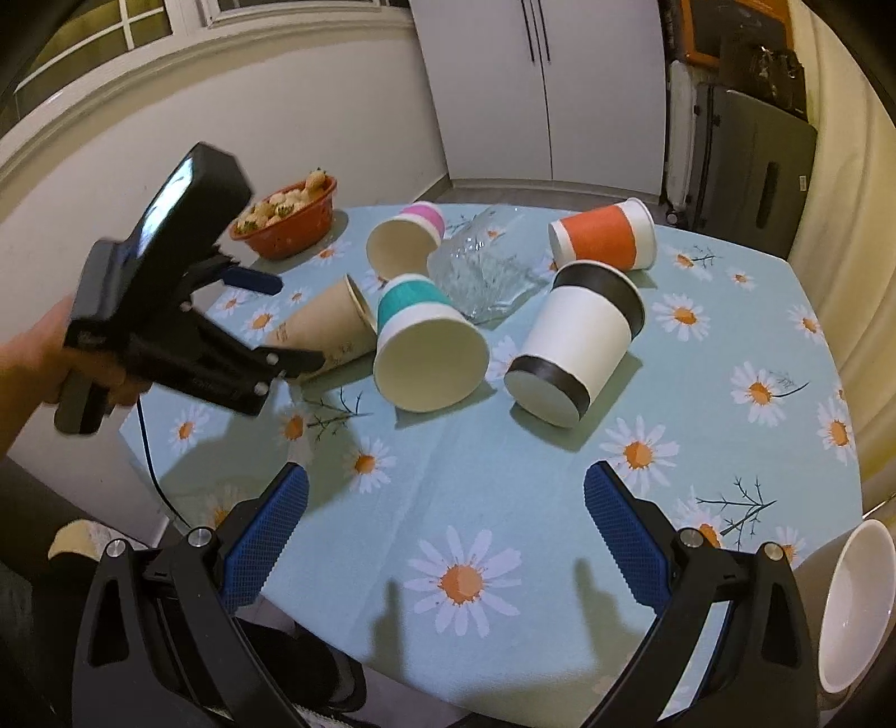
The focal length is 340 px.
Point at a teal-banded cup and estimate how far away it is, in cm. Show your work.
Location: (430, 360)
Opposite edges: (377, 386), (458, 311)
Size in pixels = sqrt((458 - 377)^2 + (386 - 311)^2) = 110 px
Real size: about 6.9 cm
Depth = focal length * real size / size in pixels = 340 * 6.9 / 110 = 21.3 cm
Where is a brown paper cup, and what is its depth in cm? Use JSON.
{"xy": [334, 325], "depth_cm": 24.7}
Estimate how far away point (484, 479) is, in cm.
20.5
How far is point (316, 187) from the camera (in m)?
0.454
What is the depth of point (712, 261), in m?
0.290
